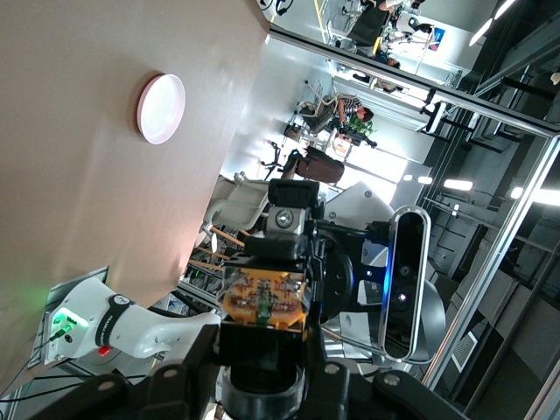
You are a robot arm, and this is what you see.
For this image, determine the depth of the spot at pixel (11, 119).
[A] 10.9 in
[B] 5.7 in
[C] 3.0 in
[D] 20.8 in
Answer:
[D] 20.8 in
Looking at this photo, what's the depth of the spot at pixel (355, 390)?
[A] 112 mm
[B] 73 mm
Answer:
[A] 112 mm
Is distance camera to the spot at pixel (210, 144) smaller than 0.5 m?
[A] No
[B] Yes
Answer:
[A] No
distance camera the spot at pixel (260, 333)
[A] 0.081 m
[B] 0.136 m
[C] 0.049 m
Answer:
[B] 0.136 m
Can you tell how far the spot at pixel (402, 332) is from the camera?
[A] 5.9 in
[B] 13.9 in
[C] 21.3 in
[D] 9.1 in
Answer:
[D] 9.1 in
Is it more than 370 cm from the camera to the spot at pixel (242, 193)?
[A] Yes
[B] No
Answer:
[B] No
